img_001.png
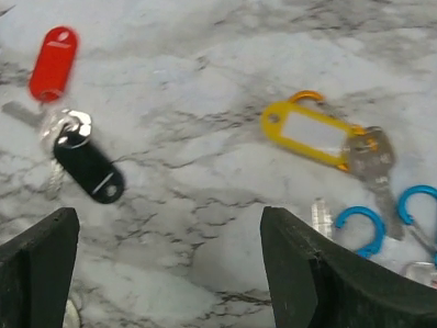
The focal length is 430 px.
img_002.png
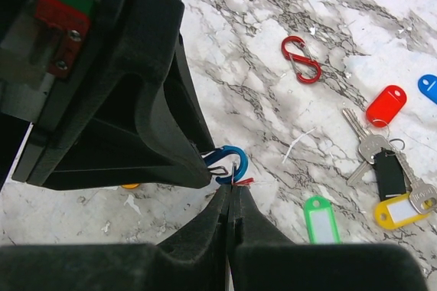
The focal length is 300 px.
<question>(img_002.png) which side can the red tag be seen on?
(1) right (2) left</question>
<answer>(1) right</answer>
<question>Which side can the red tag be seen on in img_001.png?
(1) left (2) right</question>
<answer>(1) left</answer>
